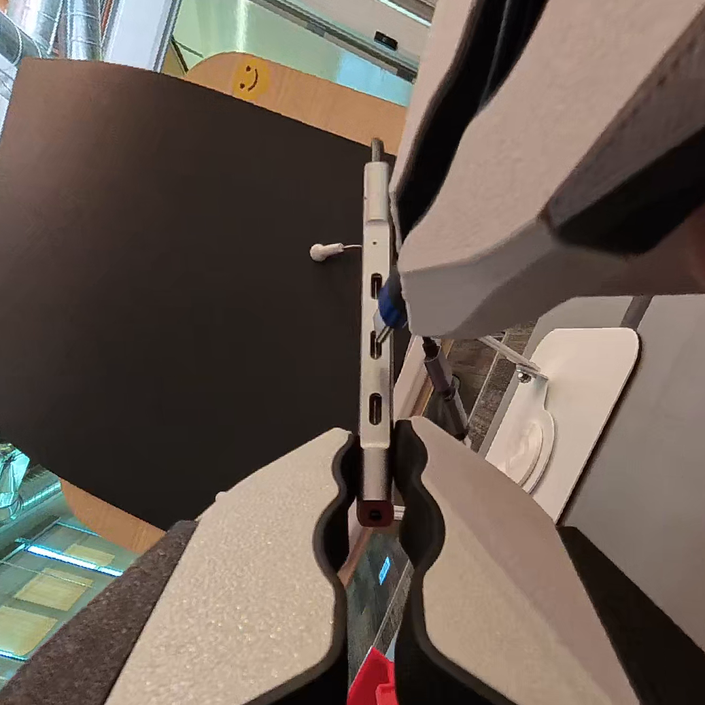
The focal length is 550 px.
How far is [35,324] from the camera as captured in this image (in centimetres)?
46.0

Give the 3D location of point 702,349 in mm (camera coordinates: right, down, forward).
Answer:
(194, 2, 301)

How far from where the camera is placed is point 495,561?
81 millimetres

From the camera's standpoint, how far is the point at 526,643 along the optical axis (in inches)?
2.58

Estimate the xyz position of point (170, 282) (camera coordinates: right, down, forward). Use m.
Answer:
(-0.125, -0.041, 0.405)

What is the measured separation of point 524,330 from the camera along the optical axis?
1925 mm

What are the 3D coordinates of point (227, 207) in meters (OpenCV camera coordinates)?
(-0.081, -0.087, 0.395)

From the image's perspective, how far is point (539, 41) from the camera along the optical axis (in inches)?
2.76

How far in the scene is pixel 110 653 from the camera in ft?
0.216

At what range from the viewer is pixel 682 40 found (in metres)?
0.049

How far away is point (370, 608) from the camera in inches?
129.93

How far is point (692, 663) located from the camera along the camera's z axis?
62 mm

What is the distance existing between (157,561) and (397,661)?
40mm
